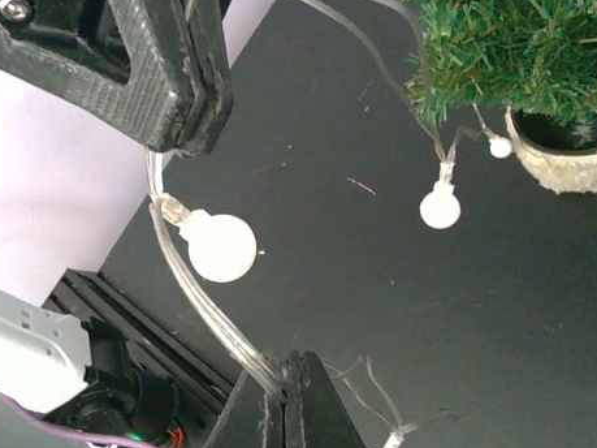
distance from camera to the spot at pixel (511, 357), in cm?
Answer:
about 39.4 centimetres
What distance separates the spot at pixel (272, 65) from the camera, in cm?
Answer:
about 71.2 centimetres
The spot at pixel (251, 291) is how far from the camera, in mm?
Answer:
about 547 millimetres
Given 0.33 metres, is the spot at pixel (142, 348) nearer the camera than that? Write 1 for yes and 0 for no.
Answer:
0
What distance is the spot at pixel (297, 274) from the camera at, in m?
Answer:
about 0.527 metres
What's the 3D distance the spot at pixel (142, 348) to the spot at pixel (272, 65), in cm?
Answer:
about 41.5 centimetres
